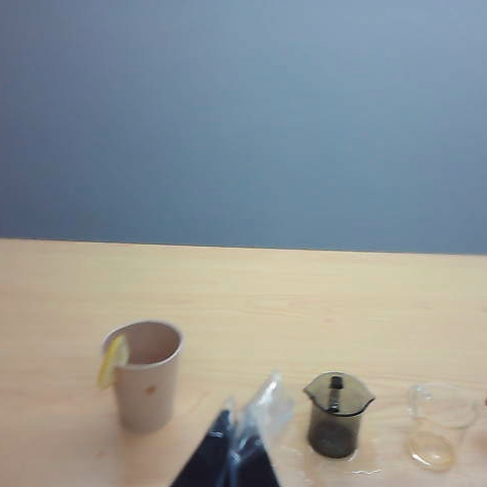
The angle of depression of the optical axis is 26 degrees.
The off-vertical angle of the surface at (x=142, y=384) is 8 degrees.
